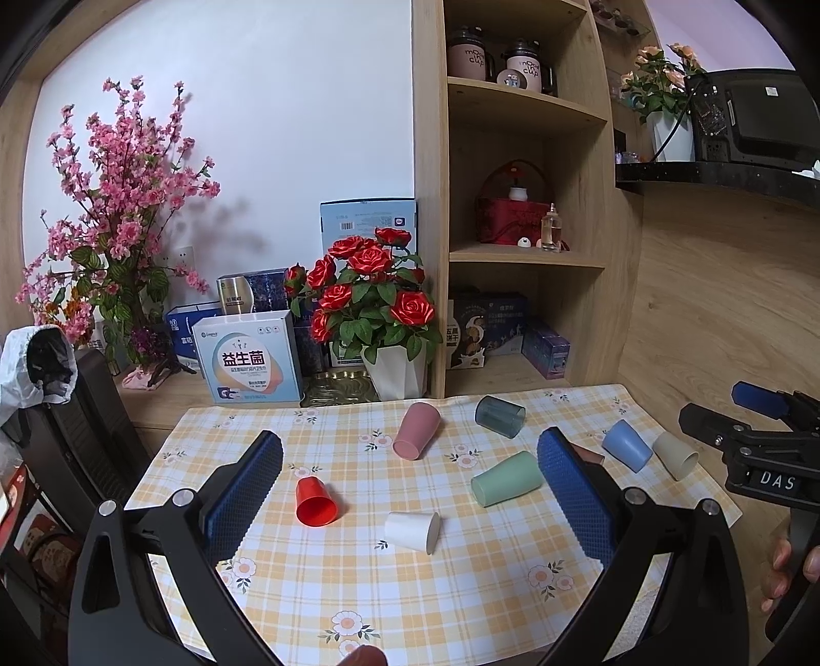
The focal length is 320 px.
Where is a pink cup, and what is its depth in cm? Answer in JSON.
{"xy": [419, 424], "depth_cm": 58.9}
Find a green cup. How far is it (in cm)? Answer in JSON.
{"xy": [516, 475], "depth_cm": 45.2}
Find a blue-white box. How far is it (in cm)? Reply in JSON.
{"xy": [180, 320], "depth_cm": 86.3}
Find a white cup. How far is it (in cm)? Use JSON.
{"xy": [411, 530], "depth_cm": 37.1}
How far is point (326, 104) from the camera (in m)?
0.750
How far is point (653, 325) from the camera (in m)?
0.628
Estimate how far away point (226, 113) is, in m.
0.706
